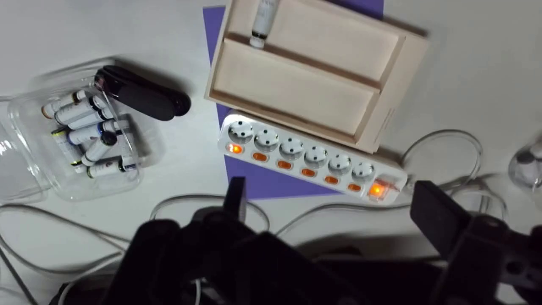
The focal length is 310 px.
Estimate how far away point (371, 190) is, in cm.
52.1
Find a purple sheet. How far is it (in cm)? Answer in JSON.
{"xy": [269, 184], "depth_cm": 56.0}
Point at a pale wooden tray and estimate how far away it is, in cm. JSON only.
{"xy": [324, 81], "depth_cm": 47.5}
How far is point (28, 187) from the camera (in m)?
0.555
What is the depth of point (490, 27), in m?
0.453
